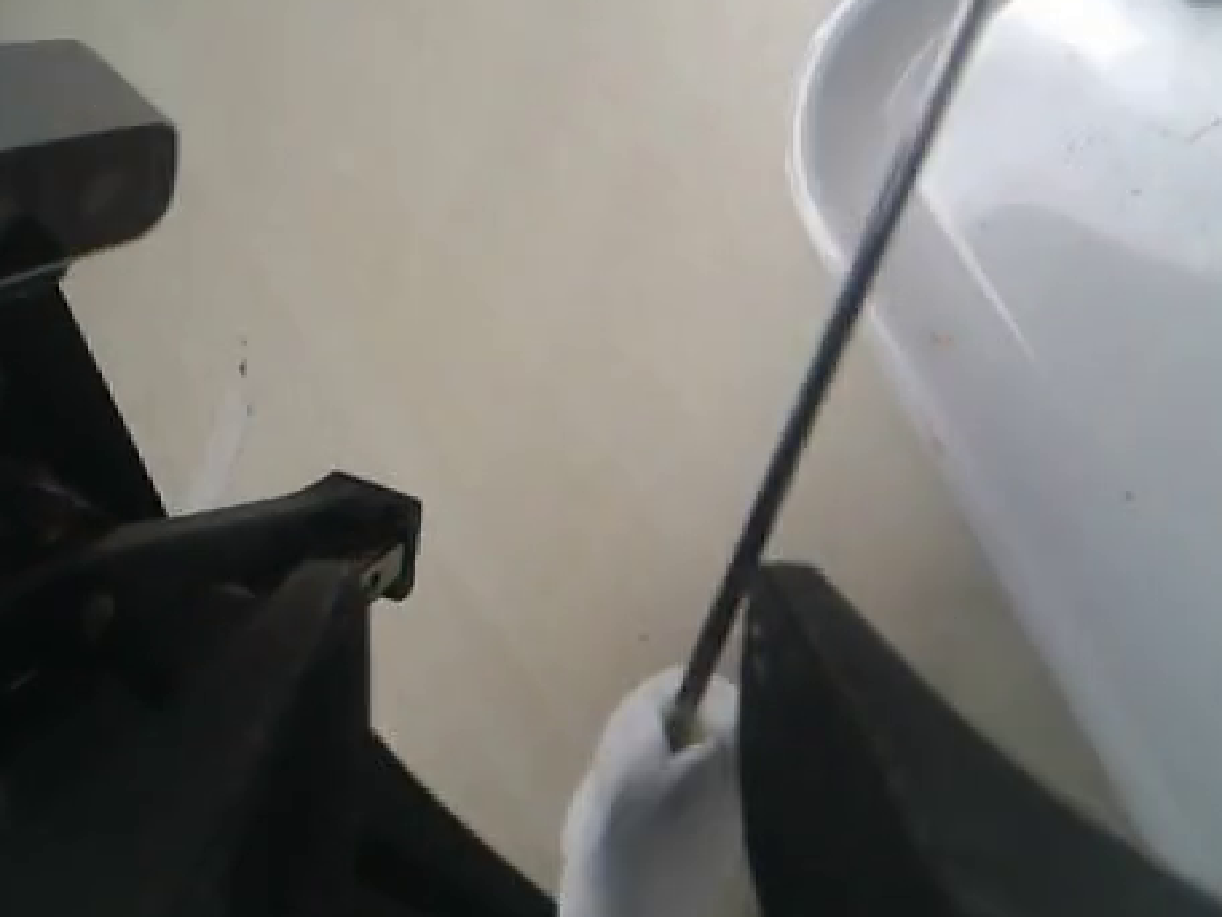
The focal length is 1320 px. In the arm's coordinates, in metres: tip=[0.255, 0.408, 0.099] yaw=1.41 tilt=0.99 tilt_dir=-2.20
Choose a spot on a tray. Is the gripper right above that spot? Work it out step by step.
Tray: pixel (1212, 392)
Going straight down, the gripper lands at: (1183, 559)
Gap right in the image ≈ 0.003 m
Gap up in the image ≈ 0.024 m
Image right, in the arm's axes = (cos(yaw), sin(yaw)) = (cos(1.41), sin(1.41)) = (0.160, 0.987)
Image up, in the arm's axes = (-sin(yaw), cos(yaw)) = (-0.987, 0.160)
Move = gap right × image right + gap up × image up = 0.003 × (0.160, 0.987) + 0.024 × (-0.987, 0.160) = (-0.023, 0.007) m
New position = tip + move = (0.255, 0.408) + (-0.023, 0.007) = (0.232, 0.415) m
Distance to move = √((-0.023)² + 0.007²) = 0.024 m
Lined up (within 0.02 m)? 0.024 ≥ 0.02, so no
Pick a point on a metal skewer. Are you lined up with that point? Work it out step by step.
Metal skewer: pixel (861, 269)
Going straight down, the gripper lands at: (1183, 559)
Gap right in the image ≈ -0.049 m
Gap up in the image ≈ 0.043 m
Image right, in the arm's axes = (cos(yaw), sin(yaw)) = (cos(1.41), sin(1.41)) = (0.160, 0.987)
Image up, in the arm's axes = (-sin(yaw), cos(yaw)) = (-0.987, 0.160)
Move = gap right × image right + gap up × image up = -0.049 × (0.160, 0.987) + 0.043 × (-0.987, 0.160) = (-0.050, -0.041) m
New position = tip + move = (0.255, 0.408) + (-0.050, -0.041) = (0.205, 0.367) m
Distance to move = √((-0.050)² + (-0.041)²) = 0.065 m
Lined up (within 0.02 m)? 0.065 ≥ 0.02, so no
